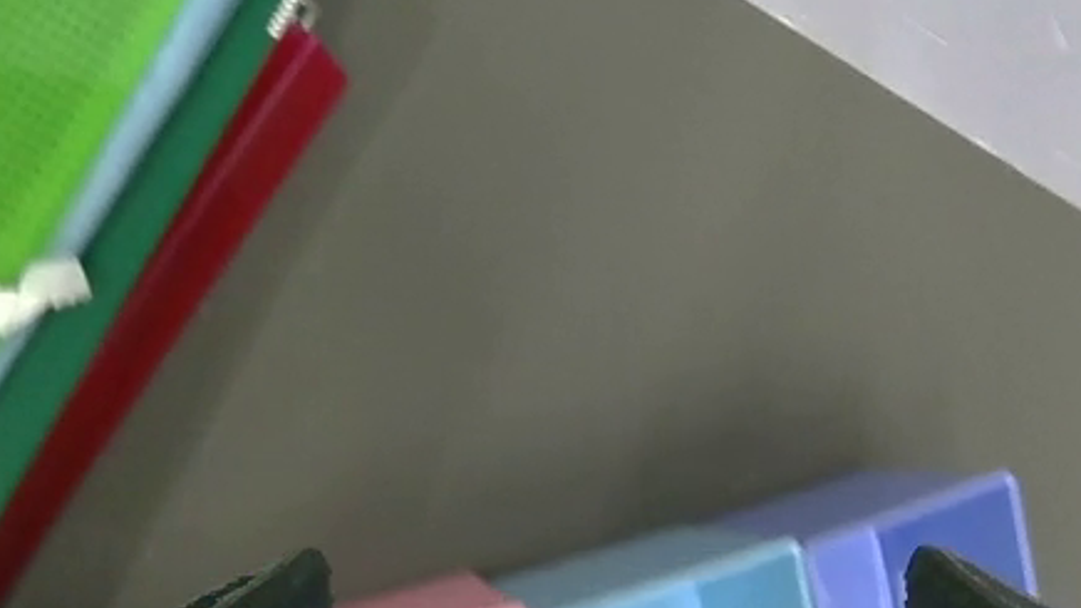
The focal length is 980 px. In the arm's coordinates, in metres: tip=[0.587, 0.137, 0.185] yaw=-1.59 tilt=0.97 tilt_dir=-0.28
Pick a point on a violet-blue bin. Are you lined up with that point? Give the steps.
Violet-blue bin: pixel (856, 524)
Spot straight below the gripper: (436, 527)
Offset right in the image ≈ 0.101 m
Offset up in the image ≈ 0.003 m
Image right, in the arm's axes = (cos(yaw), sin(yaw)) = (cos(-1.59), sin(-1.59)) = (-0.019, -1.000)
Image up, in the arm's axes = (-sin(yaw), cos(yaw)) = (1.000, -0.019)
Move = offset right × image right + offset up × image up = 0.101 × (-0.019, -1.000) + 0.003 × (1.000, -0.019) = (0.001, -0.101) m
Target = tip + move = (0.587, 0.137) + (0.001, -0.101) = (0.588, 0.036) m
Length of the move = √(0.001² + (-0.101)²) = 0.101 m
Lined up (within 0.02 m)? 0.101 ≥ 0.02, so no
